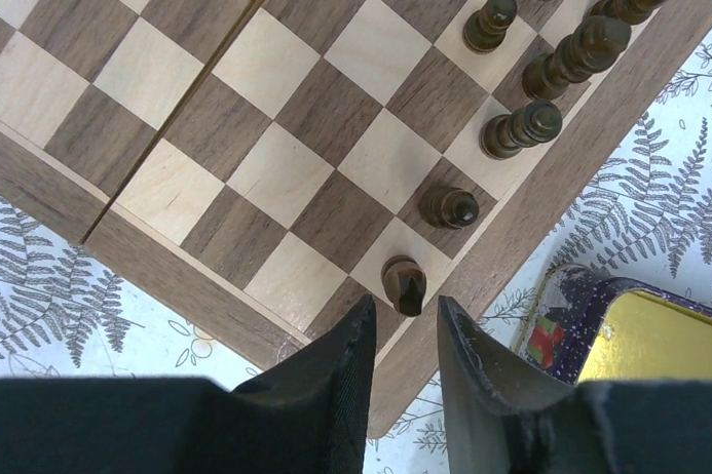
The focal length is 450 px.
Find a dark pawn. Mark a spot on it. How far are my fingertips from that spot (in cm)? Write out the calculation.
Where the fingertips would meet: at (407, 306), depth ≈ 14.9 cm
Dark pawn: at (525, 128), depth ≈ 13.6 cm
Ahead = object depth − fingertip depth = 13.6 − 14.9 = -1.3 cm
Right of the fingertips ≈ 3.6 cm
Down from the fingertips ≈ -5.6 cm
Straight-line distance = √(ahead² + right² + down²) = √((-1.3)² + 3.6² + (-5.6)²) = 6.8 cm
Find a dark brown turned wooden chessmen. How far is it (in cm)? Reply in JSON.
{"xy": [589, 50], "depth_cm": 13.2}
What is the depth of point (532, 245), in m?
0.188
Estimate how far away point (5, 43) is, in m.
0.158
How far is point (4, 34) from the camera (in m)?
0.158
